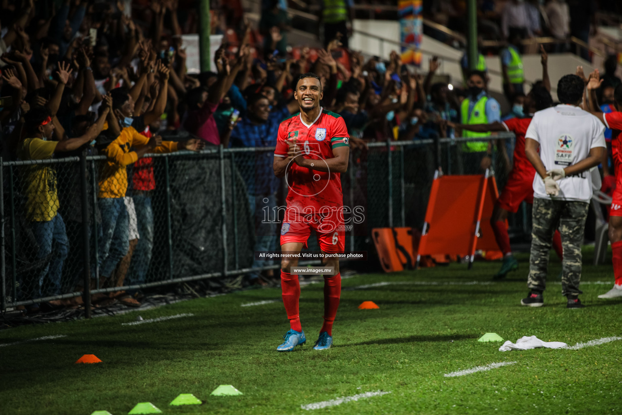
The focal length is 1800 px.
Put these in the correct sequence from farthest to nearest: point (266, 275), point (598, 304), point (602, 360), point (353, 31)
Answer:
point (353, 31), point (266, 275), point (598, 304), point (602, 360)

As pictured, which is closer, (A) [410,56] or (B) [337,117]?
(B) [337,117]

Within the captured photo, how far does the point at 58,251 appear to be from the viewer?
19547 millimetres

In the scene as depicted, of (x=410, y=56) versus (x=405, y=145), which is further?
(x=410, y=56)

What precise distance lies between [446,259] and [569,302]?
929cm

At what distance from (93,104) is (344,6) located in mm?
15488

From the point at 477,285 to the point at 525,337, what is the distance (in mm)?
8250

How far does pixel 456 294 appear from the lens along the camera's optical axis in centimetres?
2175

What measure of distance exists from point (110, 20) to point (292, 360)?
15.3 m

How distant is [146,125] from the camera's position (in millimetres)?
22047

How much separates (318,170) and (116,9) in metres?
18.5

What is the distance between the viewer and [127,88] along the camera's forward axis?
22.9 meters

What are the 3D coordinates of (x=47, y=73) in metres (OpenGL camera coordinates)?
(-3.37, 1.70, -22.98)

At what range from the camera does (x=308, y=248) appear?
26656mm

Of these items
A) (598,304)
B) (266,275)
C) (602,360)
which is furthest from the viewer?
(266,275)

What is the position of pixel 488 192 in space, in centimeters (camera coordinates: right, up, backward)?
(263, 22, -2664)

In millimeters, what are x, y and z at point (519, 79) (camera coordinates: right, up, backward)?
(4670, 2873, -40375)

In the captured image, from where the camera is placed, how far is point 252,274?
24625mm

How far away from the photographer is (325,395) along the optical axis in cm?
1184

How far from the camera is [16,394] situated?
1252cm

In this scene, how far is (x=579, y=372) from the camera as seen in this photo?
12.9 meters

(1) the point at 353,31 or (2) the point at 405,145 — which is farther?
(1) the point at 353,31

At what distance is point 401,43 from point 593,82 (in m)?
25.7
